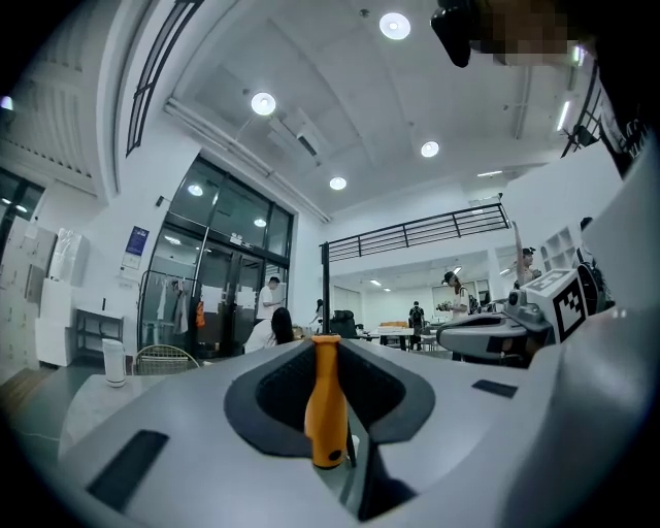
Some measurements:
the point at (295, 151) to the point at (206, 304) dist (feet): 13.7
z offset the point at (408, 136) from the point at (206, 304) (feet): 2.8
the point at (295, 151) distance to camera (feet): 11.5
